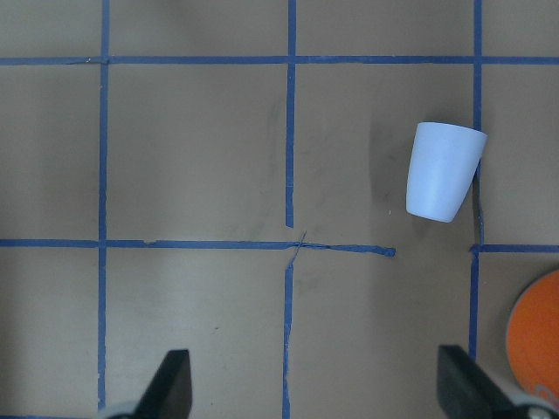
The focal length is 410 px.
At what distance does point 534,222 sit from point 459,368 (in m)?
0.476

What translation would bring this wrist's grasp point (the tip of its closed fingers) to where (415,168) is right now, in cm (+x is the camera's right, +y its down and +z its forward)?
(14.7, -10.7, 31.8)

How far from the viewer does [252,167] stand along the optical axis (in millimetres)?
527

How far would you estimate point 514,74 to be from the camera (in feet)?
1.703

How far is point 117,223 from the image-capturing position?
53.0 cm

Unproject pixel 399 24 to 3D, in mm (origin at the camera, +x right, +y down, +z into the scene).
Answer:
(153, -240, 521)

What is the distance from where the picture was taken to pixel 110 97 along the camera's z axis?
0.530 metres

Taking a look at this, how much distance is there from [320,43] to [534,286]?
410 mm

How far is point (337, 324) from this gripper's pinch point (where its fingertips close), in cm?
38.0

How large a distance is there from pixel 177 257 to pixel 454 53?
44.5 cm

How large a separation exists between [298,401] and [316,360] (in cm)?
6.0

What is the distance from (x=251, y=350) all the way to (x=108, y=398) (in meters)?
0.199

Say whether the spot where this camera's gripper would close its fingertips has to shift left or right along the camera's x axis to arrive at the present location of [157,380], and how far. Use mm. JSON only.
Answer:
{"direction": "left", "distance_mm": 49}

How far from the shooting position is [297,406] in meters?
0.526

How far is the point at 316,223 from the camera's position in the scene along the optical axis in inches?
20.68

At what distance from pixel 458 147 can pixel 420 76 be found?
0.126 meters

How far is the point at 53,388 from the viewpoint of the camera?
53.4 centimetres

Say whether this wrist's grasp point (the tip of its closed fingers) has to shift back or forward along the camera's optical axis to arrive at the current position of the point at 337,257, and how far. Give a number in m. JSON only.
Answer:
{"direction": "forward", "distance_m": 0.364}

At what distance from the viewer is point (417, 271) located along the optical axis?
52.3 cm

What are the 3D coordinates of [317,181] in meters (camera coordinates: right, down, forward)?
(0.048, -0.039, 0.525)

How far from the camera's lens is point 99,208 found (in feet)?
1.741

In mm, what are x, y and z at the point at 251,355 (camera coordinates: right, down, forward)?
(-38, 189, 528)
